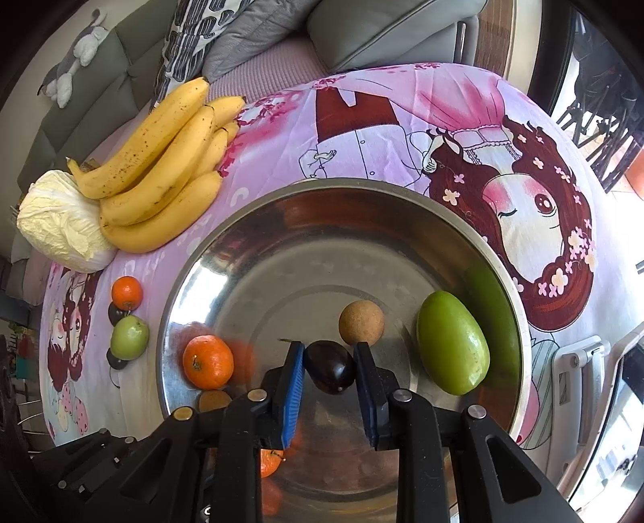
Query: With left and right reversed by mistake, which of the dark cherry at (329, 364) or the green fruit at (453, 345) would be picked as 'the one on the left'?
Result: The green fruit
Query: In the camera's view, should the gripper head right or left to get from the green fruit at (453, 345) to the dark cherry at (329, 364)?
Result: Left
